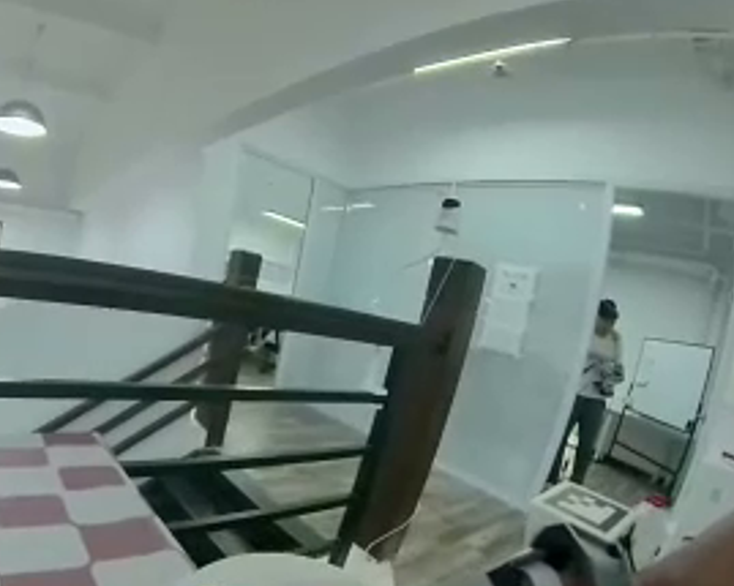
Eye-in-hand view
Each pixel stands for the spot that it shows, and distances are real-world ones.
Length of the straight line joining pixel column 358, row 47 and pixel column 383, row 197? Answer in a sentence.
The actual distance between pixel column 358, row 47 and pixel column 383, row 197 is close to 2599mm.

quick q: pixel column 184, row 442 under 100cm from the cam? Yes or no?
no

